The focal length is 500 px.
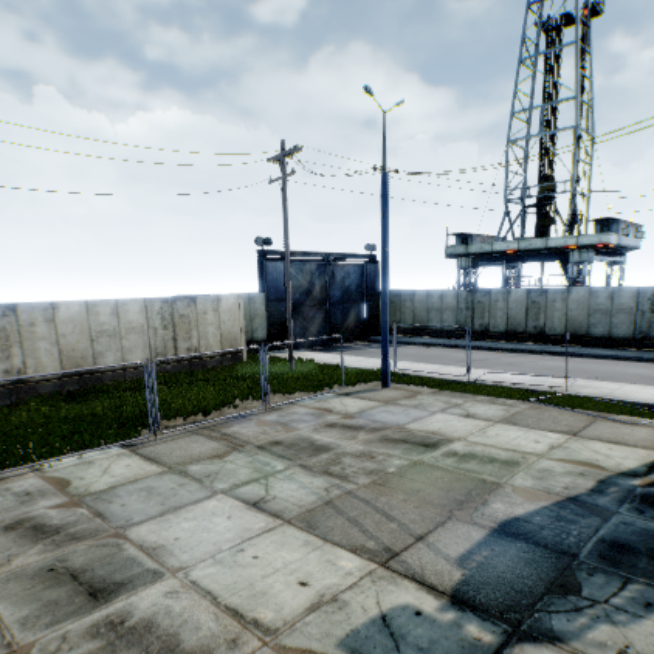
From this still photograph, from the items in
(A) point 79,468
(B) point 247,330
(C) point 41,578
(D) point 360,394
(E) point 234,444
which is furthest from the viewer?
(B) point 247,330

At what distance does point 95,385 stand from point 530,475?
52.9 ft

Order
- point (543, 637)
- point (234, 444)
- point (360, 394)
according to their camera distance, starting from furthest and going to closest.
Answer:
point (360, 394)
point (234, 444)
point (543, 637)

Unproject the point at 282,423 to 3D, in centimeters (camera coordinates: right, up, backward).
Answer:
(-129, -290, -1432)

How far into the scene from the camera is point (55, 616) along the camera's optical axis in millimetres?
5802

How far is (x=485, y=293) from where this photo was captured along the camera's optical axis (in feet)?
110

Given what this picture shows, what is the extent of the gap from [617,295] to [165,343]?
24364 mm

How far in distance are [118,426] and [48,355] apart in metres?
6.44

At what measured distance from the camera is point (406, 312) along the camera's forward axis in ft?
125

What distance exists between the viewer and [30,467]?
10885 mm

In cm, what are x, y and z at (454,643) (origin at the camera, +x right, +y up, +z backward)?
(142, -353, -508)

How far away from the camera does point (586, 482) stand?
938cm

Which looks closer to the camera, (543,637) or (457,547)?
(543,637)

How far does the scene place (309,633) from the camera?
210 inches

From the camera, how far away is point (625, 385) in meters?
18.2

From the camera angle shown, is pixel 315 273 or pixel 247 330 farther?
pixel 315 273

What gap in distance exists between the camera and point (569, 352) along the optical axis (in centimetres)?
2711

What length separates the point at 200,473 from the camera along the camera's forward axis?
34.5 feet

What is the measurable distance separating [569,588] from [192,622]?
4800 millimetres

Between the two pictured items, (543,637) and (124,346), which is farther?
(124,346)

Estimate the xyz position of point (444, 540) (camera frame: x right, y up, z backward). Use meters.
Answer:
(1.83, -3.34, -7.35)

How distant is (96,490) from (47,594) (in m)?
3.61

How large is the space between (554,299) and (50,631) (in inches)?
1209
